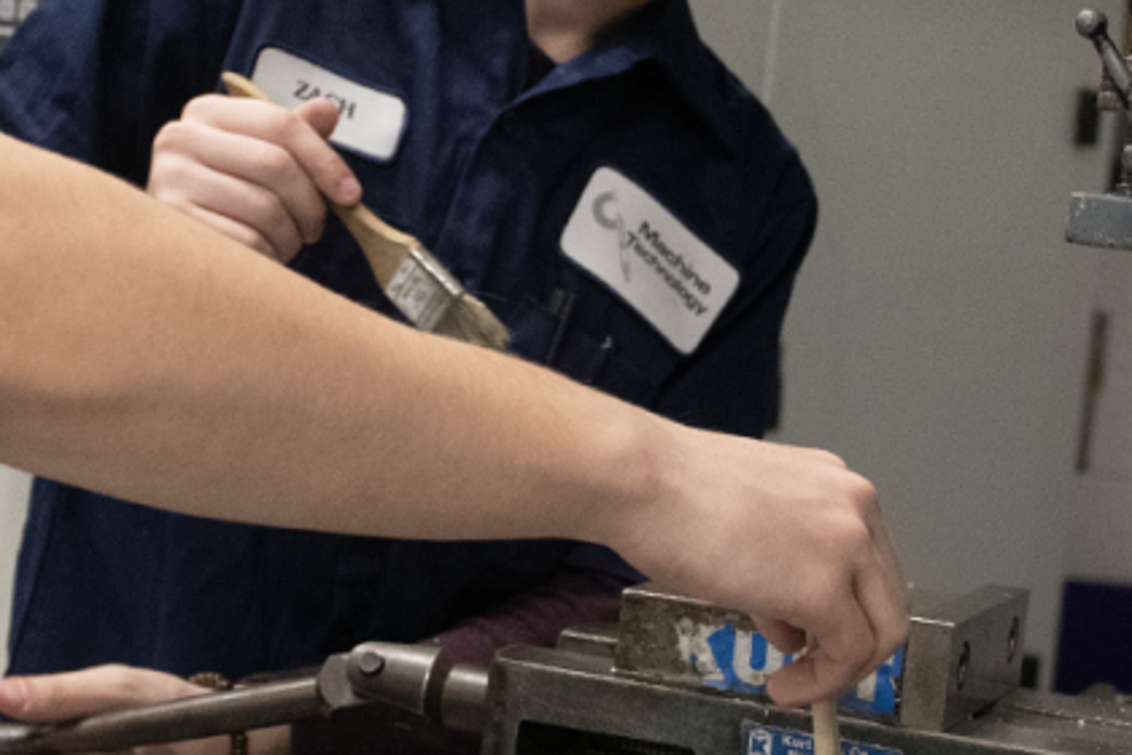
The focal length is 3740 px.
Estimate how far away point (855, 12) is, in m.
2.296
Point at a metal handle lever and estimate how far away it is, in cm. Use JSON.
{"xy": [260, 705], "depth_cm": 146.4}
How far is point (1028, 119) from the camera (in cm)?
247.2
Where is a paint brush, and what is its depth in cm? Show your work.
Pixel: (405, 268)
Opposite edges: (225, 74), (486, 346)
Size in the image = √((486 - 225)² + (346 - 74)²) = 377 px
Real size ≈ 16.2 cm
Depth = focal length × real size / size in the image = 3740 × 16.2 / 377 = 160.7 cm
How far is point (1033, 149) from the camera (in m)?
2.484
